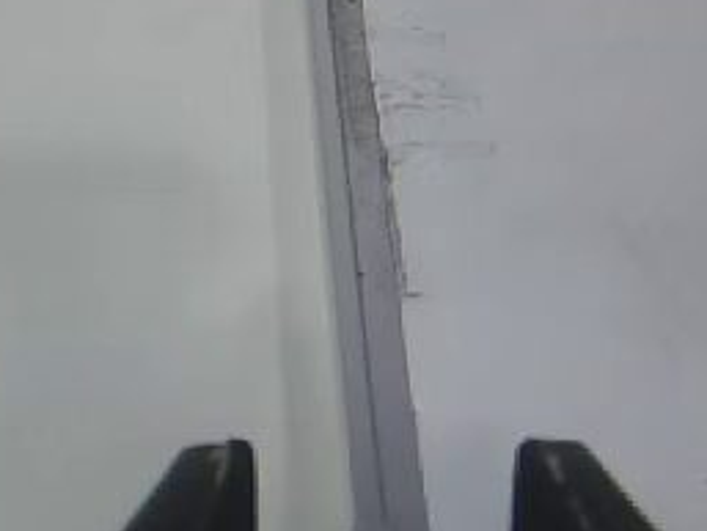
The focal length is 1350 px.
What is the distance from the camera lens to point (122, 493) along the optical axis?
0.341 m

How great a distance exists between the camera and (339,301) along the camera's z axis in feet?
1.216

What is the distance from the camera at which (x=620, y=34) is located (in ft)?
1.394

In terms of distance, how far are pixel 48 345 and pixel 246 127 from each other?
0.091 m

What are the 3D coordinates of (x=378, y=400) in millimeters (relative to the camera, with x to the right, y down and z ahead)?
(6, 35, 352)

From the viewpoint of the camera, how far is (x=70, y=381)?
0.359 meters

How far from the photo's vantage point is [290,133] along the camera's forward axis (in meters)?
0.409

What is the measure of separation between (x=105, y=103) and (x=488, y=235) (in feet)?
0.415

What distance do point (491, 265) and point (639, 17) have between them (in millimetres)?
110

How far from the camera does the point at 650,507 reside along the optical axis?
334 millimetres

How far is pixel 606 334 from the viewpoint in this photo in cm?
36.2

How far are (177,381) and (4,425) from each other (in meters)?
0.045

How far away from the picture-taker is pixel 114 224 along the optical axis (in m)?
0.389

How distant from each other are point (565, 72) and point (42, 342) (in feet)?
0.579

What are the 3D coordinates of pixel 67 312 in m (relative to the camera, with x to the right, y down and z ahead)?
(-0.078, 0.013, 0.372)

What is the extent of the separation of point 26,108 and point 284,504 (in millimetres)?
156

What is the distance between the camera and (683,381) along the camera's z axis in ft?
1.160

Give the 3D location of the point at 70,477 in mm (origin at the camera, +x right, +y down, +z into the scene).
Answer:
(-71, 53, 344)
